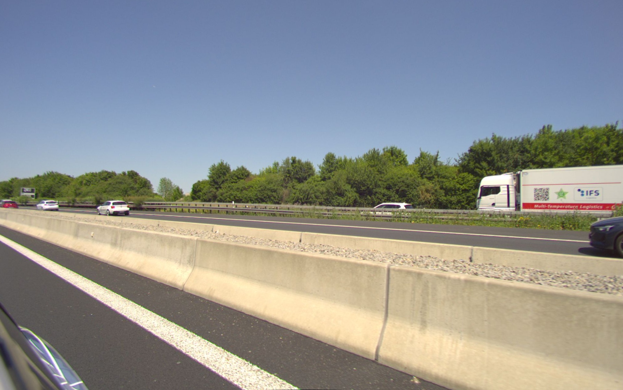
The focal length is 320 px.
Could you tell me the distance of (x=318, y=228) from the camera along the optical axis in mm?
16592

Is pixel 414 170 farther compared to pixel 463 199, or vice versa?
pixel 414 170

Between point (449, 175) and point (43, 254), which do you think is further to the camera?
point (449, 175)

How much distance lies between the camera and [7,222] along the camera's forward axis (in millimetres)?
18338

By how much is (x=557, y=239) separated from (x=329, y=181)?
4858cm

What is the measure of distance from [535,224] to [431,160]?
3710cm

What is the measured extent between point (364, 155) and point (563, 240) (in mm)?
53665

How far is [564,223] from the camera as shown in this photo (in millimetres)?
15629

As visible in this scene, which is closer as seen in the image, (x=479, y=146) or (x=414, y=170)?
(x=479, y=146)

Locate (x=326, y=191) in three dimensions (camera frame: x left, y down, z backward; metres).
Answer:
(-3.59, -0.45, -57.43)

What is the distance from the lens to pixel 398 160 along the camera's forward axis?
215 ft

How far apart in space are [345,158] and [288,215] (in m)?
44.2

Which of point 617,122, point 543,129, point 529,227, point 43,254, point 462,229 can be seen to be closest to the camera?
point 43,254

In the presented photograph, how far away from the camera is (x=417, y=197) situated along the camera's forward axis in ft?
162

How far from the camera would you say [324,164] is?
62845mm

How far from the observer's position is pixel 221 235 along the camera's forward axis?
8649mm

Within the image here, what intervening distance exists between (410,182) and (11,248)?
47.5 metres

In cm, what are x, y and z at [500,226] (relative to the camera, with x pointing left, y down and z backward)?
(-1030, 166, -1719)

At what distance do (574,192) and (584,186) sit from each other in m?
0.65

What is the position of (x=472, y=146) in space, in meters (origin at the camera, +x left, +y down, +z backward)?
(-25.07, -7.01, -49.03)

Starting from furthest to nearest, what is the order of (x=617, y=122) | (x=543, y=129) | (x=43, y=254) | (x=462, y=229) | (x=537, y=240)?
(x=543, y=129) > (x=617, y=122) > (x=462, y=229) > (x=537, y=240) > (x=43, y=254)

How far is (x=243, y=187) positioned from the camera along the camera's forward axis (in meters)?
68.7

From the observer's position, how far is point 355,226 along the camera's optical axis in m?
17.4
